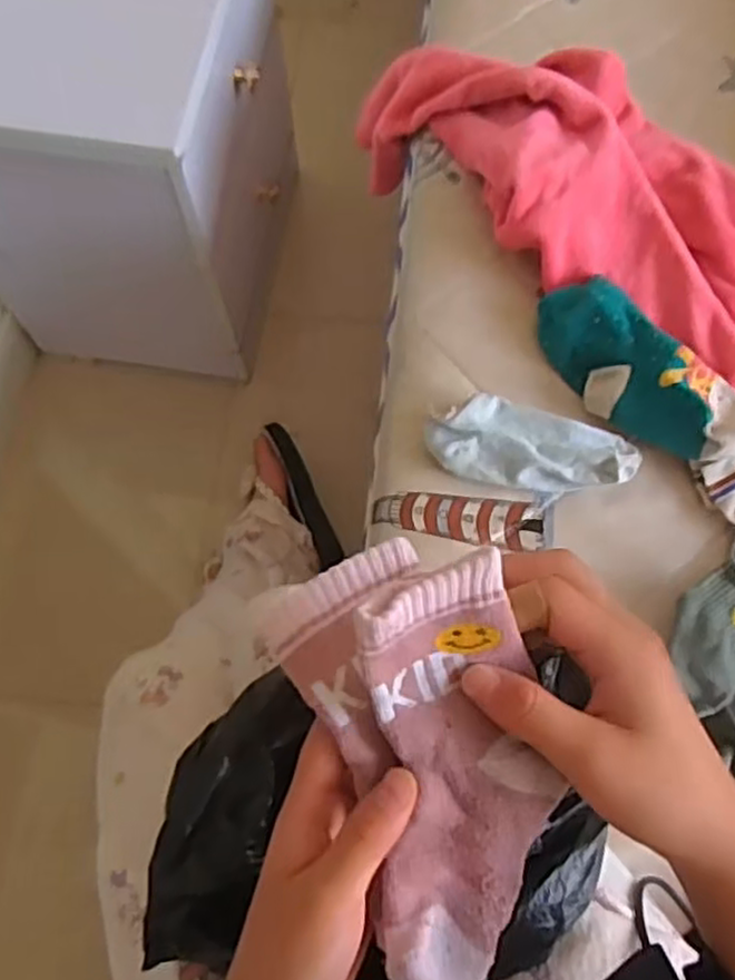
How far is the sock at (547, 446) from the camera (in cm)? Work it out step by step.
Opposite edges: (432, 421), (629, 481)
Actual size ≈ 16.5 cm
Size in the image = √((629 - 432)² + (481 - 421)²) = 206 px
Focal length ≈ 800 px
Distance from the camera = focal length · actual size / size in the image = 800 · 16.5 / 206 = 64.1 cm
